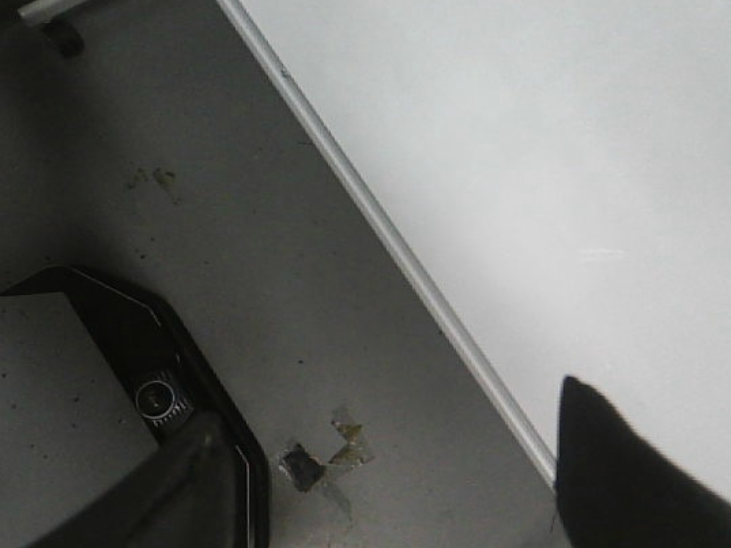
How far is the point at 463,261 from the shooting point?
41.1 cm

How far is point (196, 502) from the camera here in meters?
0.095

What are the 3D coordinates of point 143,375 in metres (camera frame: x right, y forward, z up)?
(-0.277, 0.851, -0.128)

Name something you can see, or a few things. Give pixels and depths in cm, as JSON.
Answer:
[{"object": "black-rimmed grey block", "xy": [78, 414], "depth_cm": 70.7}, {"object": "tabletop", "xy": [296, 373], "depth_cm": 98.8}]

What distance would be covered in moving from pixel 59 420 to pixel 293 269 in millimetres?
417

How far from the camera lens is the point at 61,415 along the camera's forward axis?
26.82 inches

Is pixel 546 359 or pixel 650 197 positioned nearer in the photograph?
pixel 650 197

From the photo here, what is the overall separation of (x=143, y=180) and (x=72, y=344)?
0.320m

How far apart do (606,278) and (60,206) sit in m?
0.875

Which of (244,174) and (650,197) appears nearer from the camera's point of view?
(650,197)

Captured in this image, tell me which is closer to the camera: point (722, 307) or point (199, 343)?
point (722, 307)

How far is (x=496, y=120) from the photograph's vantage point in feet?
1.177

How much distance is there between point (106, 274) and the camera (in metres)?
0.975

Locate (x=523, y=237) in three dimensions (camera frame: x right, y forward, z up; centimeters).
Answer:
(8.9, 37.2, 2.1)

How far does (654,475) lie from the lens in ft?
0.278

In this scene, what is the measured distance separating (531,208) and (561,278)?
0.042 m

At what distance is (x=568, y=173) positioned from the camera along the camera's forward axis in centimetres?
33.8

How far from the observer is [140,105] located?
1.032 metres
